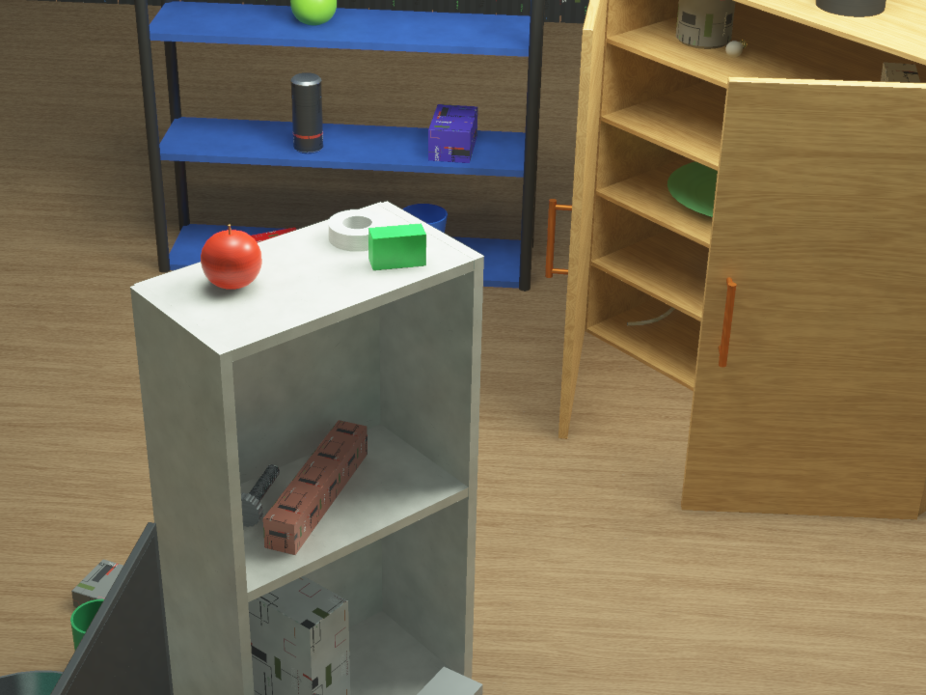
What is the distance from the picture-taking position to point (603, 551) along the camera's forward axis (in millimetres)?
2203

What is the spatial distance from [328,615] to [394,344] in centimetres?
32.1

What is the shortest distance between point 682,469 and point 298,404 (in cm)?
77.8

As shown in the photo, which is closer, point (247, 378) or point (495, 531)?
point (247, 378)

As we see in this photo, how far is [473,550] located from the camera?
6.103 feet

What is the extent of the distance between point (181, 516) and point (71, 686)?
37.0 cm

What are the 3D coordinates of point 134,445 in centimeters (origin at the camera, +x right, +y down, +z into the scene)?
(-50.2, 15.0, 240.5)

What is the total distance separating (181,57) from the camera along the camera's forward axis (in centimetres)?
382.9

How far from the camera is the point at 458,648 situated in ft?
6.371

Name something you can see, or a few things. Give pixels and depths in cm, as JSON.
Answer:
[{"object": "block", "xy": [397, 246], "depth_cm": 162.2}]

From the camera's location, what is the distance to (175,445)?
1.630 meters

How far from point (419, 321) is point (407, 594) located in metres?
0.409

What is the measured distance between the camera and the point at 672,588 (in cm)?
213.7

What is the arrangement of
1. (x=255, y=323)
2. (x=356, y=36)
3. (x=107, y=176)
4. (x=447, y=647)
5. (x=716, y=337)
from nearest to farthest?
(x=255, y=323) → (x=447, y=647) → (x=716, y=337) → (x=356, y=36) → (x=107, y=176)

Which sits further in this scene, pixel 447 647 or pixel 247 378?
pixel 447 647

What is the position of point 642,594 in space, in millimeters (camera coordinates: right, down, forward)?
(243, 333, 2125)

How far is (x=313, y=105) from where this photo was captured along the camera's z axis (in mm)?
2733

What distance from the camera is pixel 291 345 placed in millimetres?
1766
